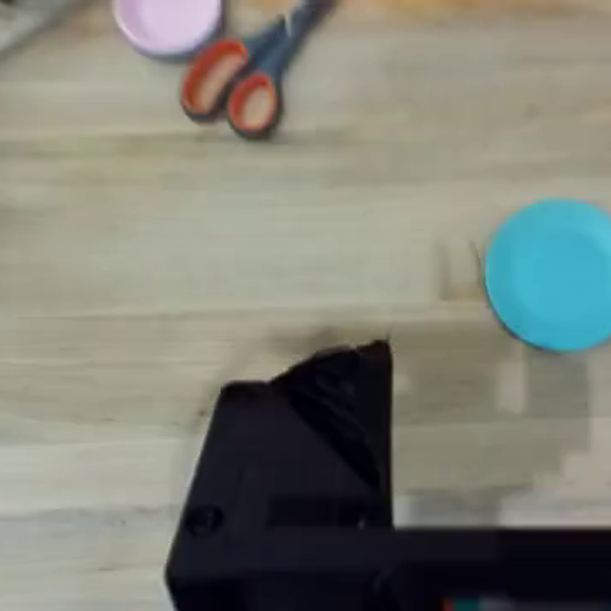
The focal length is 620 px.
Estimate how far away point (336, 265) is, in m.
0.461
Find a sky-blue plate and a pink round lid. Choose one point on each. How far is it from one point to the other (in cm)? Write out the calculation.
Sky-blue plate: at (560, 263), depth ≈ 46.1 cm
Pink round lid: at (168, 26), depth ≈ 47.2 cm
Offset across the image ≈ 34.8 cm
Depth offset = 47.2 − 46.1 = 1.1 cm
Straight-line distance = √(offset across the image² + depth offset²) = √(34.8² + 1.1²) = 34.8 cm
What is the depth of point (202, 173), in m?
0.468
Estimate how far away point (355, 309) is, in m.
0.457
